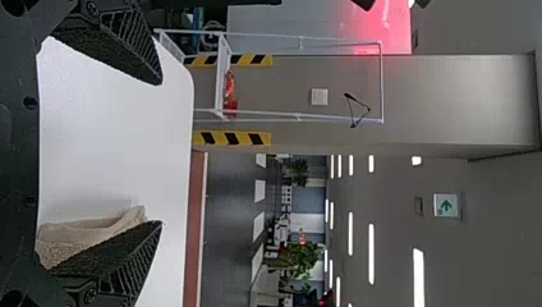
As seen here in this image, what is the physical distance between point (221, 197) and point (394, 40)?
276.3 centimetres

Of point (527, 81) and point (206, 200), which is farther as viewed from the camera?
point (206, 200)

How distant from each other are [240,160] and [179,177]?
453.2cm

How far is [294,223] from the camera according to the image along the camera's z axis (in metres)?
11.697

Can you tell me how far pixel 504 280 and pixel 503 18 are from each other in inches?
84.59

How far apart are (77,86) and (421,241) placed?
4252 millimetres

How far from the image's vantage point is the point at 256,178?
668.3 cm

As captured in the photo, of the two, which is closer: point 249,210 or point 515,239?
point 515,239

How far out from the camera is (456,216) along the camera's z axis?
274.7 centimetres

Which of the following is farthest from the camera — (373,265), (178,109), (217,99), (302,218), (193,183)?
(302,218)

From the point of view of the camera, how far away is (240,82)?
2174 millimetres

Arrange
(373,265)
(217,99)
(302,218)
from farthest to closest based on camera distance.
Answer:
(302,218)
(373,265)
(217,99)

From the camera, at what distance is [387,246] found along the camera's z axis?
5022mm

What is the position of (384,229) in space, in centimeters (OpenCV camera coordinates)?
(215.6, 147.6, 526.5)

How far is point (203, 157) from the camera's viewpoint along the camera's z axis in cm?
306.8

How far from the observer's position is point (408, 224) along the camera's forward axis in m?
4.138

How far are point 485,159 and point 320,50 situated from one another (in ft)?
5.880

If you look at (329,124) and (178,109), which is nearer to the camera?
(178,109)

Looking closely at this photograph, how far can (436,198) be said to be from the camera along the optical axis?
2.813m

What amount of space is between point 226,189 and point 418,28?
11.664 ft

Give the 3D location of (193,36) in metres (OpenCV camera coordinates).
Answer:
(-0.627, -0.937, 2.229)

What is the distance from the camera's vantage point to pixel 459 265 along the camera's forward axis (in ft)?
9.224

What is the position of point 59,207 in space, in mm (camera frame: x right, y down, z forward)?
(-194, 51, 251)
